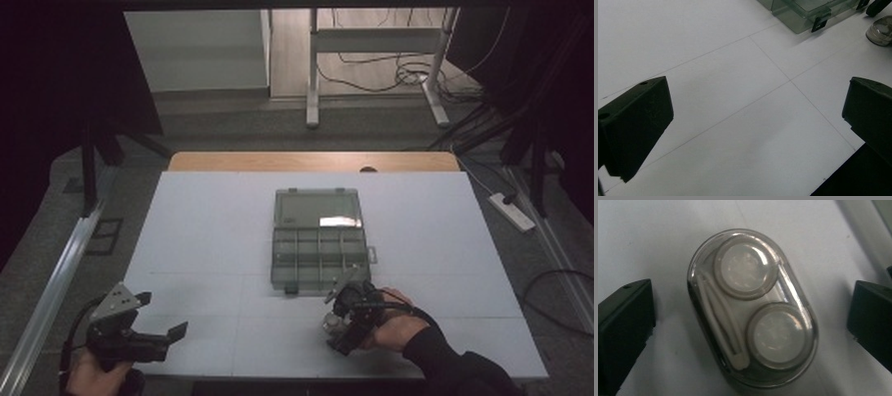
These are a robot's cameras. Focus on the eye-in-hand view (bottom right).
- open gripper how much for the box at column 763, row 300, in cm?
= 4.3
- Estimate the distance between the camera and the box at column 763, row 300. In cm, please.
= 8.3
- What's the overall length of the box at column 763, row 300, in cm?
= 6.4
